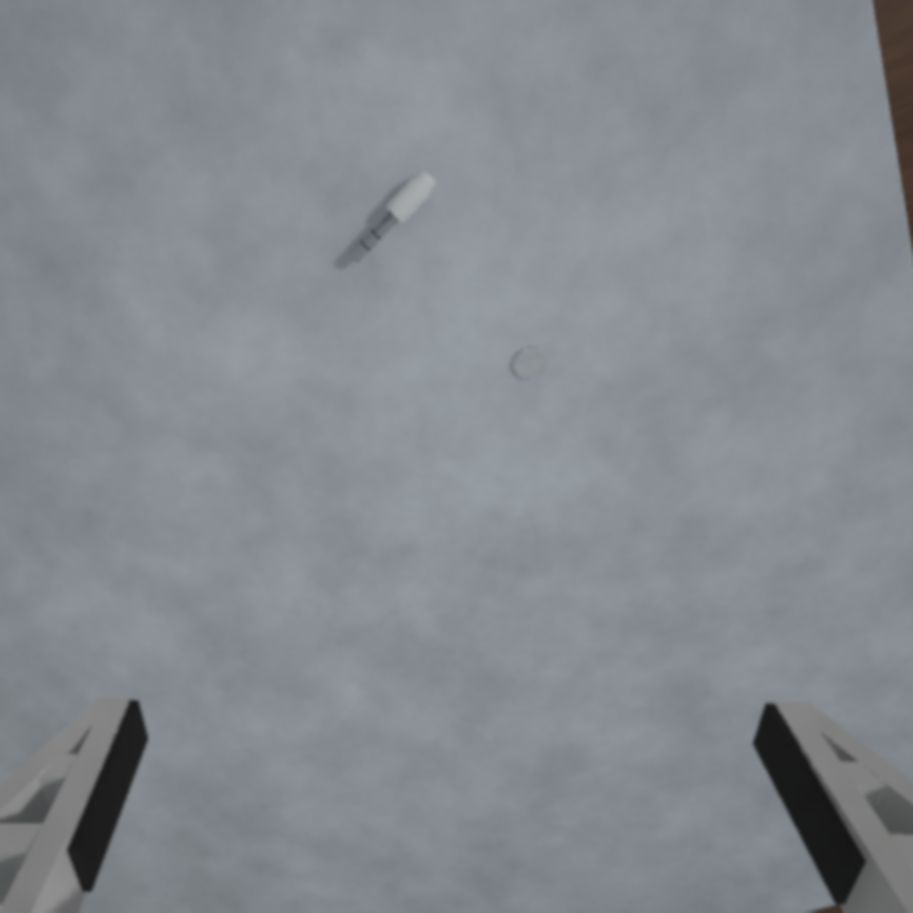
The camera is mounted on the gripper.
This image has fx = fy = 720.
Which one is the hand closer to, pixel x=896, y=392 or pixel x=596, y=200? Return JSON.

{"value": "pixel x=596, y=200"}

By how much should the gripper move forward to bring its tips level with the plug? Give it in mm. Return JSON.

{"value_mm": 286}

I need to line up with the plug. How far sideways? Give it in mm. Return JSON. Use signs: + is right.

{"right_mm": -9}

